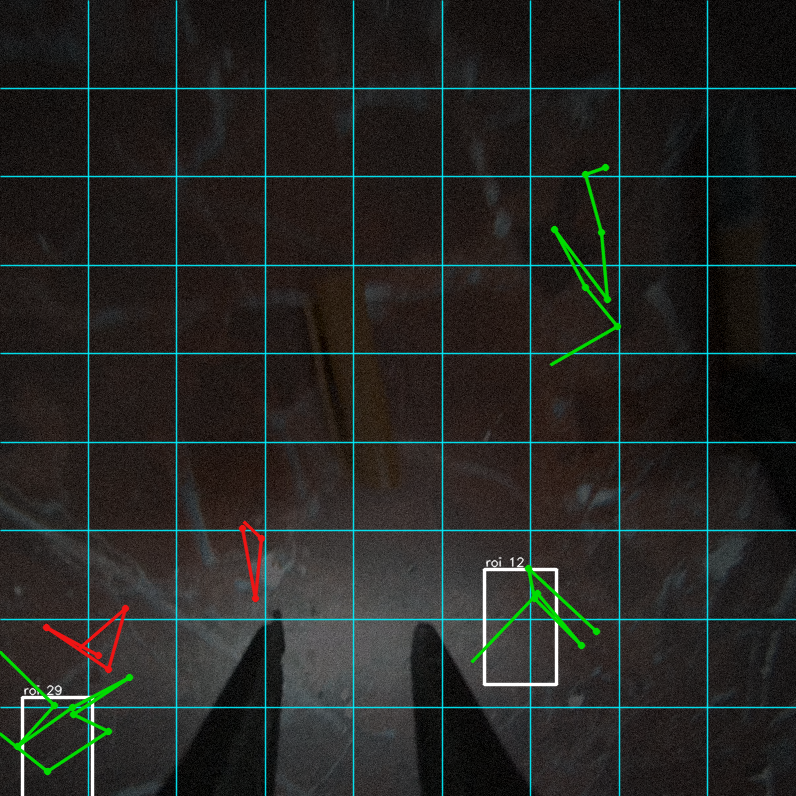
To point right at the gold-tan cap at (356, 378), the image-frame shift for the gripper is up.
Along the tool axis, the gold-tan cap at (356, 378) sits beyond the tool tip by five centimetres.
